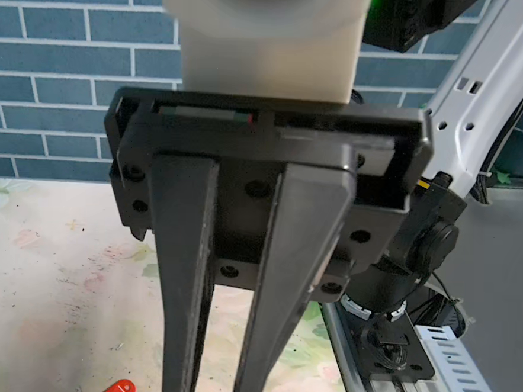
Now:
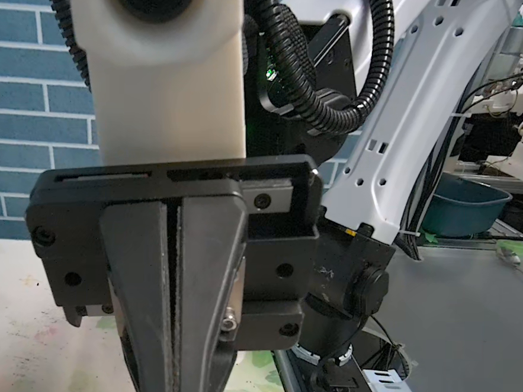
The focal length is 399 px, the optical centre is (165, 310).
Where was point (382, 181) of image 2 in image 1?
[469, 125]
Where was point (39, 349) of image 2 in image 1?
[88, 296]
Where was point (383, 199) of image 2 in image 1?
[467, 146]
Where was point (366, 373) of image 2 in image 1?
[418, 329]
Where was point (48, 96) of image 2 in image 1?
[89, 22]
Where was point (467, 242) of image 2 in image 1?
out of view
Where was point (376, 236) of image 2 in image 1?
[453, 187]
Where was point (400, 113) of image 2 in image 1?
[497, 47]
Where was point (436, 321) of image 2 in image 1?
[500, 274]
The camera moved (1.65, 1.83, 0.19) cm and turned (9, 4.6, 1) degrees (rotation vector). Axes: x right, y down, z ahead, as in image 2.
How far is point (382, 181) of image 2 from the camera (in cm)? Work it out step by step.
Match in image 1: (469, 125)
Lens distortion: small, but non-square pixels can throw off triangulation
Depth by eye ≈ 33.4 cm
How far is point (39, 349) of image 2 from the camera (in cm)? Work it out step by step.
Match in image 1: (88, 296)
Lens distortion: small
With the camera's turn undone = (88, 296) rotated by (-9, -4.6, -1) degrees = (54, 361)
Disparity in x = 54 - 39 = 15 px
Pixels from centre = 54 - 165 = -111 px
Depth = (focal length * move right - pixels from centre * move ahead) / disparity = (399 * 1.65 - (-111) * 0.19) / 15 = (658.35 - (-21.09)) / 15 = 679.44 / 15 = 45.3 cm
